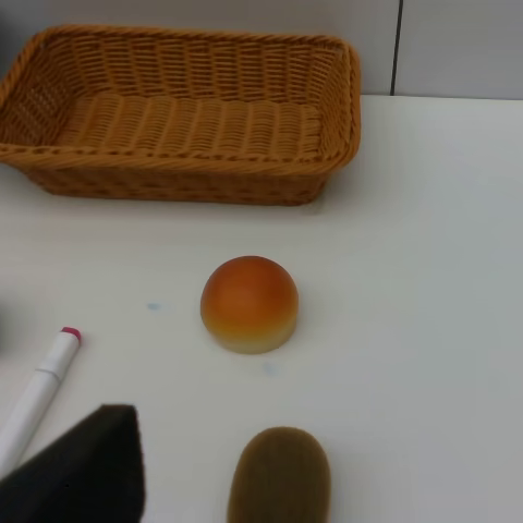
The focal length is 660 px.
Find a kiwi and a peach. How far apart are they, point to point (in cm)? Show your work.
Kiwi: pixel (279, 477), depth: about 34.7 cm
Peach: pixel (248, 304), depth: about 42.6 cm
Gap in the image plane: about 9.0 cm
Depth gap = 42.6 - 34.7 = 7.9 cm
Distance = sqrt(gap in the image plane^2 + depth gap^2) = sqrt(9.0^2 + 7.9^2) = 12.0 cm
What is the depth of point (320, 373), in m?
0.443
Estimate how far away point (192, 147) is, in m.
0.593
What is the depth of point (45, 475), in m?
0.087
